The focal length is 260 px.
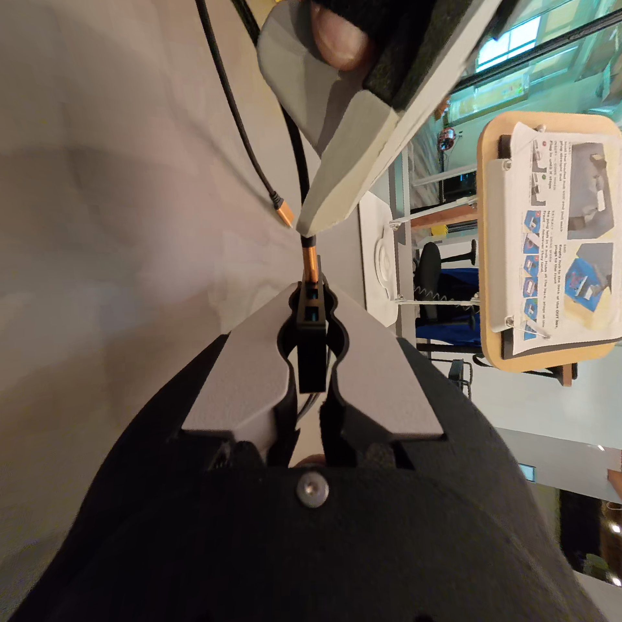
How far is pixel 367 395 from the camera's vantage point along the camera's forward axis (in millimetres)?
72

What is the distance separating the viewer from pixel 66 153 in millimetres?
113

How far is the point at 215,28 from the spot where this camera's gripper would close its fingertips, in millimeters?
195

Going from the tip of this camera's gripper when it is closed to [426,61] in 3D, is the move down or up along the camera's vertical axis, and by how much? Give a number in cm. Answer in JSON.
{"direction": "up", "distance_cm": 4.8}

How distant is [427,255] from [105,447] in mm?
1955

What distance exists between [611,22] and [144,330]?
2.144m

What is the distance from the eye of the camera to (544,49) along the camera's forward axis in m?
1.254

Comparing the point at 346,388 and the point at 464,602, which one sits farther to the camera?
the point at 346,388

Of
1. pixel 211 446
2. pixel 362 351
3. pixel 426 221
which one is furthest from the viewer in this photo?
pixel 426 221

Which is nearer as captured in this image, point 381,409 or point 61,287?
point 381,409

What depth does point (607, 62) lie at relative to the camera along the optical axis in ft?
12.845

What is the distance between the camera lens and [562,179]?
344mm

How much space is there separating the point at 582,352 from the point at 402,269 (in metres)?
0.326

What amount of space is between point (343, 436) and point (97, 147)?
0.164m

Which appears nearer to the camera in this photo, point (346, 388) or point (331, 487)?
point (331, 487)

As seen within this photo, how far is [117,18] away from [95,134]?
6.5 centimetres

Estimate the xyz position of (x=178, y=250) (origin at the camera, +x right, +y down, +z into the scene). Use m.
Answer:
(-0.078, -0.036, 0.155)

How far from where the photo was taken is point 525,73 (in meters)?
4.619

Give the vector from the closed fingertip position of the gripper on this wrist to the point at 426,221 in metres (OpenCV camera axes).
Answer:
(1.155, -0.882, 2.451)

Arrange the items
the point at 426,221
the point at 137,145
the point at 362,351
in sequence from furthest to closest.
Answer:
the point at 426,221 → the point at 137,145 → the point at 362,351

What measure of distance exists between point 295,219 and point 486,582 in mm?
252

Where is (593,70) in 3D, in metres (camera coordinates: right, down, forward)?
(4.457, -3.797, 4.125)

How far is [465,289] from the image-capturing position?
2012 mm

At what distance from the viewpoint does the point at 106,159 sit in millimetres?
125

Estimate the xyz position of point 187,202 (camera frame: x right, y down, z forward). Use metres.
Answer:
(-0.076, -0.066, 0.160)

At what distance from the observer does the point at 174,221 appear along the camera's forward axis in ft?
0.501

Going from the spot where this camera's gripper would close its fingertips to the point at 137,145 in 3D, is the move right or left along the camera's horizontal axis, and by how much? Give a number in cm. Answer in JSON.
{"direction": "left", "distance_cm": 9.2}
